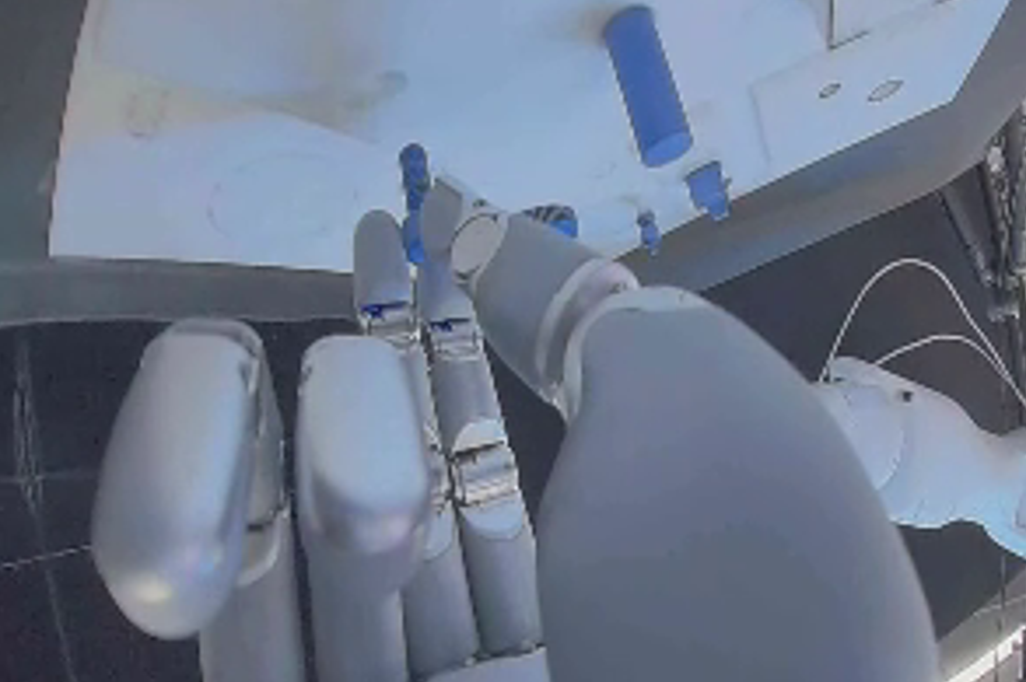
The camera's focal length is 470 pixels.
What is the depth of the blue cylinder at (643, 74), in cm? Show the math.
Real size: about 4.1 cm
Edge pixels: (624, 12), (671, 162)
Apparent size = sqrt((671 - 624)^2 + (162 - 12)^2) = 157 px
Distance from the camera = focal length * real size / apparent size = 470 * 4.1 / 157 = 12.3 cm
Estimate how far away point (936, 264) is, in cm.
64.2
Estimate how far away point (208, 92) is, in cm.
10.8
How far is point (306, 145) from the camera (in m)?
0.15
